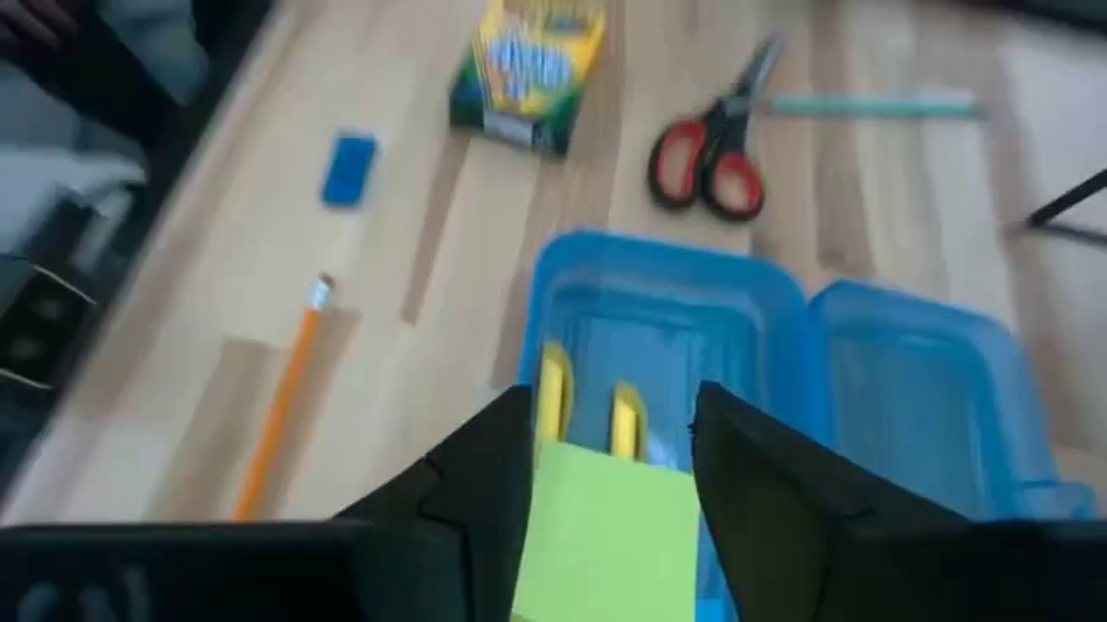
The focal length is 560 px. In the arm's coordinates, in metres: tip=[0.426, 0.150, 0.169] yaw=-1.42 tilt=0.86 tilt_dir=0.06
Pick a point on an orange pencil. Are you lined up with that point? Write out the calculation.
Orange pencil: pixel (251, 493)
Where the gripper would land, going straight down: (550, 514)
Gap right in the picture ≈ -0.131 m
Gap up in the picture ≈ 0.009 m
Picture right, in the arm's axes = (cos(yaw), sin(yaw)) = (cos(-1.42), sin(-1.42)) = (0.150, -0.989)
Picture up, in the arm's axes = (-sin(yaw), cos(yaw)) = (0.989, 0.150)
Move = gap right × picture right + gap up × picture up = -0.131 × (0.150, -0.989) + 0.009 × (0.989, 0.150) = (-0.011, 0.131) m
New position = tip + move = (0.426, 0.150) + (-0.011, 0.131) = (0.415, 0.281) m
Distance to move = √((-0.011)² + 0.131²) = 0.131 m
Lined up (within 0.02 m)? 0.131 ≥ 0.02, so no
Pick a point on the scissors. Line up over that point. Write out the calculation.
Scissors: pixel (701, 165)
Where the gripper would land, going straight down: (550, 514)
Gap right in the picture ≈ 0.092 m
Gap up in the picture ≈ 0.214 m
Picture right, in the arm's axes = (cos(yaw), sin(yaw)) = (cos(-1.42), sin(-1.42)) = (0.150, -0.989)
Picture up, in the arm's axes = (-sin(yaw), cos(yaw)) = (0.989, 0.150)
Move = gap right × picture right + gap up × picture up = 0.092 × (0.150, -0.989) + 0.214 × (0.989, 0.150) = (0.225, -0.059) m
New position = tip + move = (0.426, 0.150) + (0.225, -0.059) = (0.651, 0.091) m
Distance to move = √(0.225² + (-0.059)²) = 0.233 m
Already lined up (within 0.02 m)? 0.233 ≥ 0.02, so no
